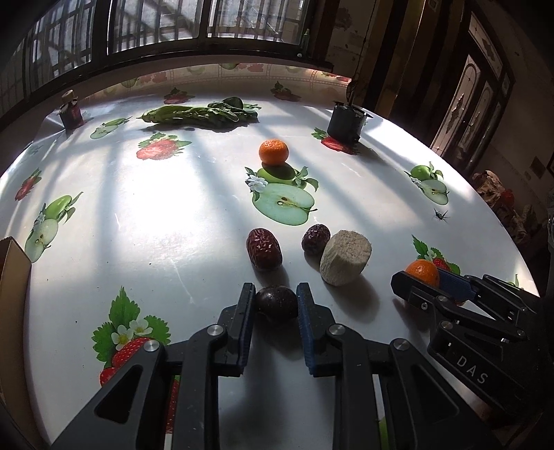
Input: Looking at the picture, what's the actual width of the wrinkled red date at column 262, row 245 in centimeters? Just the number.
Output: 2.1
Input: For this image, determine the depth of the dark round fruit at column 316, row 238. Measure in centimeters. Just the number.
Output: 15.0
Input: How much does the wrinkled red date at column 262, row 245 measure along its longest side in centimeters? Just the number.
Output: 2.9
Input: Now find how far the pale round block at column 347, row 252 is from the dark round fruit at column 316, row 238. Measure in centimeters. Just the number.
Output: 2.9
